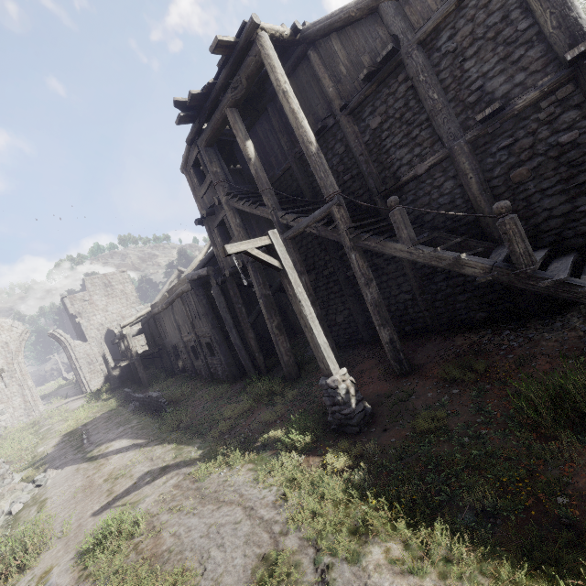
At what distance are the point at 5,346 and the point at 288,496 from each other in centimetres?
3231

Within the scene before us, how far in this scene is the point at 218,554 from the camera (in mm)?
4484

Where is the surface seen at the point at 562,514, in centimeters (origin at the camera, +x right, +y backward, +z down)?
(295, -320, 242)

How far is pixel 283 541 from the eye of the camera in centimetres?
418

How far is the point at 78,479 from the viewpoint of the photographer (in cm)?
967

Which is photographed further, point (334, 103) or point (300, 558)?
point (334, 103)

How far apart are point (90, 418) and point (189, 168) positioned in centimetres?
1628

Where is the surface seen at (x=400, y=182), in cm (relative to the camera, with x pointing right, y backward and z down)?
(318, -866, -326)

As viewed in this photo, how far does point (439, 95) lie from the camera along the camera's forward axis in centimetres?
736

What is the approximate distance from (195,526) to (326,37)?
13086 mm

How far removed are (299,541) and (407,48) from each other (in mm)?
10759

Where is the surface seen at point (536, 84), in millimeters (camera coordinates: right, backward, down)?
(5105, -6152, -4374)

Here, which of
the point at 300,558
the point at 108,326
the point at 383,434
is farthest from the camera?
the point at 108,326

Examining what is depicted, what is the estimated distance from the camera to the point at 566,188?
6281 mm

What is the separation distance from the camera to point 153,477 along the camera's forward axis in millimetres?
7871

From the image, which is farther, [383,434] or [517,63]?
[517,63]

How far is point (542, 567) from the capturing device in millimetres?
2713

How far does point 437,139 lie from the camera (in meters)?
7.76

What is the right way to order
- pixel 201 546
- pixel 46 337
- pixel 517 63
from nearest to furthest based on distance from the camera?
pixel 201 546 → pixel 517 63 → pixel 46 337

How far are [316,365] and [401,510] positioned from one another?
7.69 meters

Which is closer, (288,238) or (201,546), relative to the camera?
(201,546)

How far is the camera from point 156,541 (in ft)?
17.7

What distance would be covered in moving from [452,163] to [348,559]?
8.51 metres
